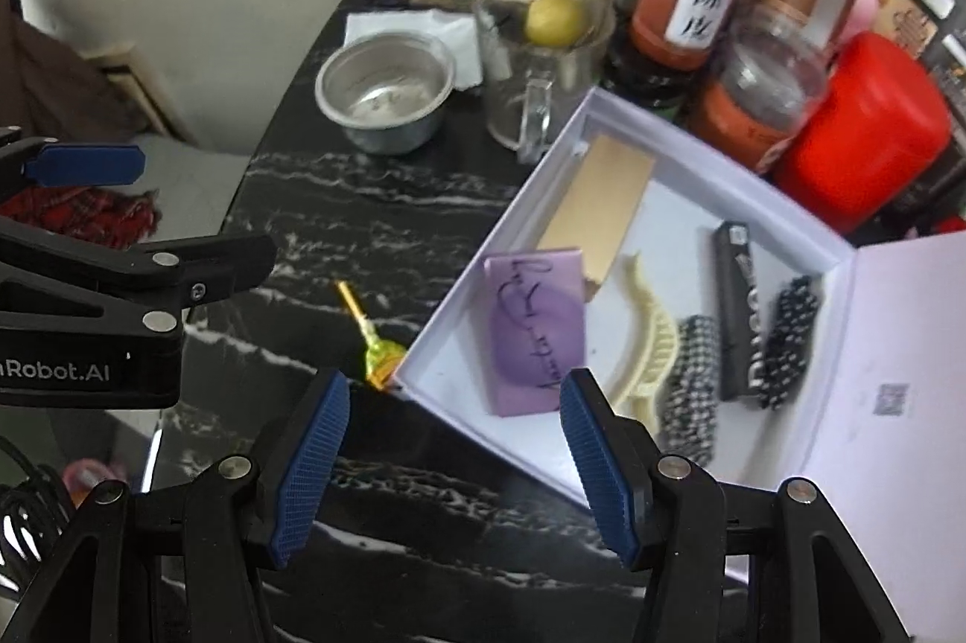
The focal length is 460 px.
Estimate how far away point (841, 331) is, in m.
0.205
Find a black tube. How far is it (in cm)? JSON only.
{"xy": [744, 306], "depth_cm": 24.6}
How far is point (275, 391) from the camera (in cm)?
26.7
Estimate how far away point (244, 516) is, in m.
0.065
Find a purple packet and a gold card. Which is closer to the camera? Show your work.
Purple packet: pixel (535, 332), depth ≈ 23.5 cm
Gold card: pixel (602, 198), depth ≈ 26.5 cm
Compare the depths: 23.5 < 26.5
Closer: purple packet
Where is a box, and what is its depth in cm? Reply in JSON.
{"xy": [725, 172], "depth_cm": 26.2}
